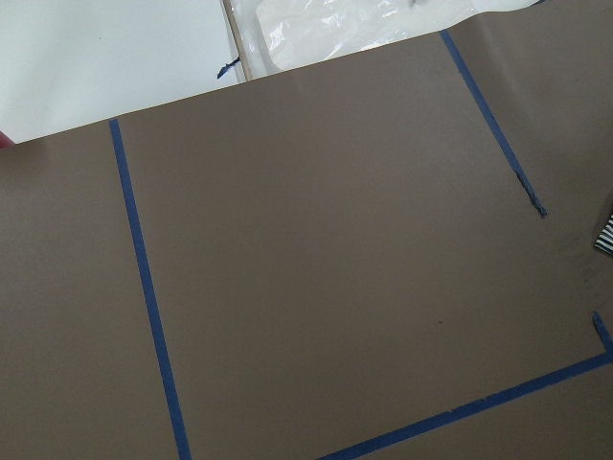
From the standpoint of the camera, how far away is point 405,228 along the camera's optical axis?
458 mm

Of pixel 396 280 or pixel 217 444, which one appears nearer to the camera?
pixel 217 444

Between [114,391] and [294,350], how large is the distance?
168 mm

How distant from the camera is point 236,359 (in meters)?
0.416

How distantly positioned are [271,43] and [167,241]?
0.360 metres

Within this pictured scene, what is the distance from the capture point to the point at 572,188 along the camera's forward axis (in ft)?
1.550

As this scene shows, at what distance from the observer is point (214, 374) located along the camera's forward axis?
16.22 inches

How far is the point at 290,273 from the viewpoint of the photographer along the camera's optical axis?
44.3 centimetres

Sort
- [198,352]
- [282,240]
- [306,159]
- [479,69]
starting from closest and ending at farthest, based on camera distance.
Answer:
[198,352] < [282,240] < [306,159] < [479,69]

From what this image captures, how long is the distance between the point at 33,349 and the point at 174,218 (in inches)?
7.06

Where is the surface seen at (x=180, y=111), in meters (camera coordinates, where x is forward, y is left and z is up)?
(0.504, 0.143, 0.137)

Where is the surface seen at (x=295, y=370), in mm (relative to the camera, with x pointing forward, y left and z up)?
(413, 11, -127)

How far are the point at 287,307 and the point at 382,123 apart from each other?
23.0 cm

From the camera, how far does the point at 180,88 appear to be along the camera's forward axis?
2.059 feet

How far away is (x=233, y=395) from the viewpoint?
40.6cm

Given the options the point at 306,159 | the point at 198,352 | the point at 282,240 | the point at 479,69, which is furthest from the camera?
the point at 479,69

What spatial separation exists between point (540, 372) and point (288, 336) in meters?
0.235

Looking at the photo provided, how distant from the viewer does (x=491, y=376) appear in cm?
41.0

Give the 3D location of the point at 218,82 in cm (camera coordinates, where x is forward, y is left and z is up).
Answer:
(63.0, 12.5, 21.2)

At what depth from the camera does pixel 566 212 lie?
18.24 inches

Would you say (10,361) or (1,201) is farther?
(1,201)

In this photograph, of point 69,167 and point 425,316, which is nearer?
point 425,316

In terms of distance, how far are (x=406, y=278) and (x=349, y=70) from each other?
254mm
